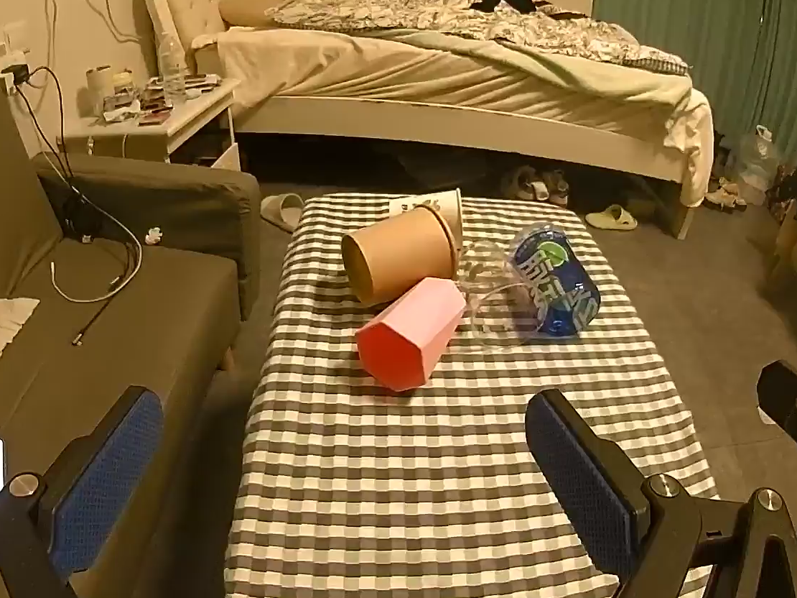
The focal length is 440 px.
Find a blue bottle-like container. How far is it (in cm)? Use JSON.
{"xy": [555, 288], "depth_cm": 37.5}
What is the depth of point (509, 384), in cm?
36.0
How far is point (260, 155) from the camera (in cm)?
183.6
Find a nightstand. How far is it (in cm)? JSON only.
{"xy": [197, 114], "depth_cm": 110.5}
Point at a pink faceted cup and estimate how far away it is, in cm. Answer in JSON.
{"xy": [411, 333], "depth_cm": 32.8}
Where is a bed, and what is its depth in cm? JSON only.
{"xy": [431, 62], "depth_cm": 130.5}
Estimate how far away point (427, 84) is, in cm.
134.8
